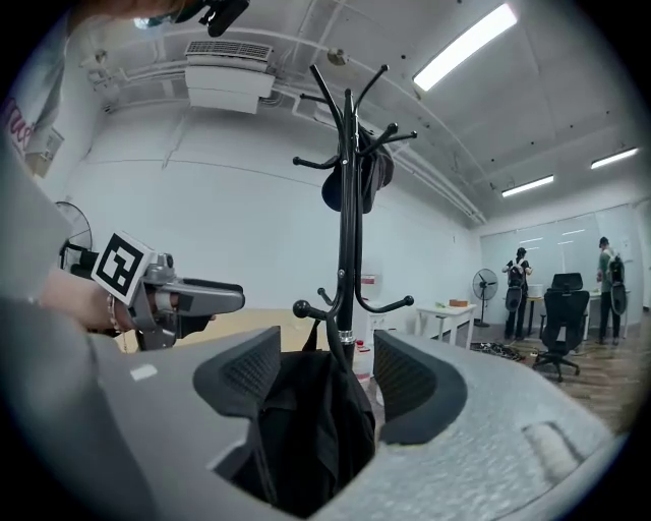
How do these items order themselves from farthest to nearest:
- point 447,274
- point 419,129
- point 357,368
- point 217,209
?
point 447,274, point 419,129, point 217,209, point 357,368

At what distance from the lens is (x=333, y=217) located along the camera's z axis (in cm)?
169.8

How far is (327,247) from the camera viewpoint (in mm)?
1633

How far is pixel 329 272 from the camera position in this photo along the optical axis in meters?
1.613

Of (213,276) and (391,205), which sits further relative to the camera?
(391,205)

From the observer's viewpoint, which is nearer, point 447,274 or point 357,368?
point 357,368

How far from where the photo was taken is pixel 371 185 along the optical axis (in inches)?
12.99

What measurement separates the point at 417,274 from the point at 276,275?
2.030m

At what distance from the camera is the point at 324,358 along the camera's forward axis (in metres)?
0.216

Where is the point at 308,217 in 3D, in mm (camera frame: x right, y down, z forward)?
(-191, -417, 1586)

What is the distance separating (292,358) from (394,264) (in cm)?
202.1

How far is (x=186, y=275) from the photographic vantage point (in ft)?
3.552

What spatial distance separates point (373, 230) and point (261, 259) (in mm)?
1374

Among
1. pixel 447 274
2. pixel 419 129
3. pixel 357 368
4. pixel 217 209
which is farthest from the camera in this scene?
pixel 447 274

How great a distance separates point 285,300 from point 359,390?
4.409 feet

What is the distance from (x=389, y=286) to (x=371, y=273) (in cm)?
53.7

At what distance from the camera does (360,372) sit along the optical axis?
43.31 inches

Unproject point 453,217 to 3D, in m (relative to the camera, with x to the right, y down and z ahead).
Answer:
(2.933, -0.918, 2.925)

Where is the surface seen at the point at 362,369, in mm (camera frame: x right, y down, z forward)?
(302, 956, 1111)

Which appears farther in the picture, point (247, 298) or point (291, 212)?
point (291, 212)

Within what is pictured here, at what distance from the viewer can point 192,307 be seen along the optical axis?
0.467ft

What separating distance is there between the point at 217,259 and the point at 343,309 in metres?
1.382

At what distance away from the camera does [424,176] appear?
1.957m
